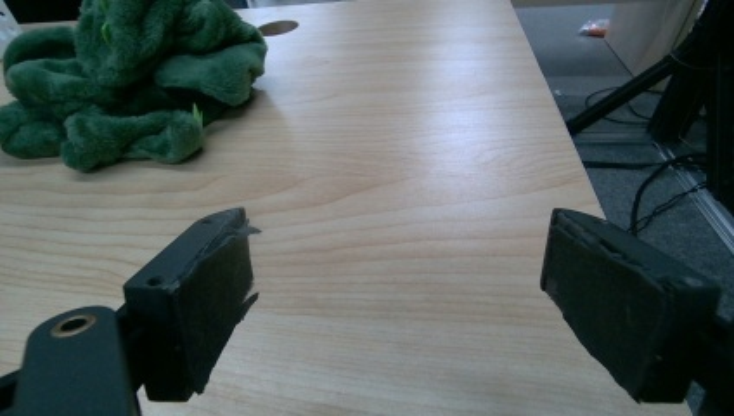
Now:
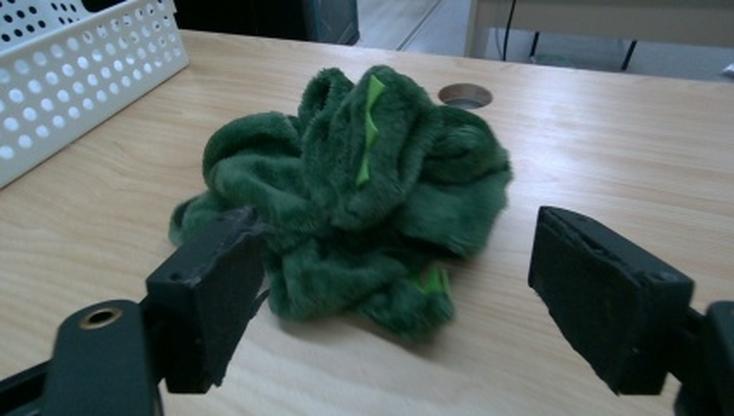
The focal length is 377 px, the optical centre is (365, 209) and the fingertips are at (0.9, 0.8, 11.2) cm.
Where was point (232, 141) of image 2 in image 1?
[24, 50]
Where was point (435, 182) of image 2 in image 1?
[195, 53]
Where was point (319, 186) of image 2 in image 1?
[87, 58]
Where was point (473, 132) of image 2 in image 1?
[206, 3]
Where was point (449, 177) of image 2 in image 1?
[199, 44]
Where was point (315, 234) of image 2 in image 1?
[94, 99]
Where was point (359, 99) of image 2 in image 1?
out of view
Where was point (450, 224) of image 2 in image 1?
[201, 74]
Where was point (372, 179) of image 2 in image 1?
[111, 33]
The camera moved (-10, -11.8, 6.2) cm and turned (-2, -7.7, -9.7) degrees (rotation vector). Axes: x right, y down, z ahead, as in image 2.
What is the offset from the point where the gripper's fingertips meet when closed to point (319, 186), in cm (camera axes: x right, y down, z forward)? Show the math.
In image 1: (87, 58)
Lens distortion: small
Corrected for the turn = (87, 58) rotated by (2, 7.7, 9.7) degrees = (182, 17)
Shift in y = 17 - 186 = -169 px
Pixels from centre = 17 - 209 = -192 px
Depth = (focal length * move down - pixels from centre * move ahead) / shift = (377 * (-11.8) - (-192) * 6.2) / (-169) = (-4448.6 - (-1190.4)) / (-169) = -3258.2 / (-169) = 19.3 cm
Right of the camera = (x - centre x) * depth / focal length = (319 - 365) * 19.3 / 377 = -2.4 cm
Down from the camera = (y - centre y) * depth / focal length = (186 - 209) * 19.3 / 377 = -1.2 cm
Offset = (right, down, depth) - fingertips = (-2.4, -1.2, 19.3) - (0.9, 0.8, 11.2) = (-3.3, -2.0, 8.1) cm
If I closed now, would that point be between the fingertips? no
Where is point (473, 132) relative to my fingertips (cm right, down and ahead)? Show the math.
In image 1: (206, 3)
Lens distortion: small
Corrected for the turn = (206, 3) rotated by (2, 7.7, 9.7) degrees = (297, -25)
Shift in x = 297 - 473 = -176 px
Pixels from centre = 297 - 365 = -68 px
Depth = (focal length * move right - pixels from centre * move ahead) / shift = (377 * (-10) - (-68) * 6.2) / (-176) = (-3770 - (-421.6)) / (-176) = -3348.4 / (-176) = 19.0 cm
Right of the camera = (x - centre x) * depth / focal length = (473 - 365) * 19.0 / 377 = 5.4 cm
Down from the camera = (y - centre y) * depth / focal length = (132 - 209) * 19.0 / 377 = -3.9 cm
Offset = (right, down, depth) - fingertips = (5.4, -3.9, 19.0) - (0.9, 0.8, 11.2) = (4.5, -4.7, 7.8) cm
If I closed now, would that point be between the fingertips? no
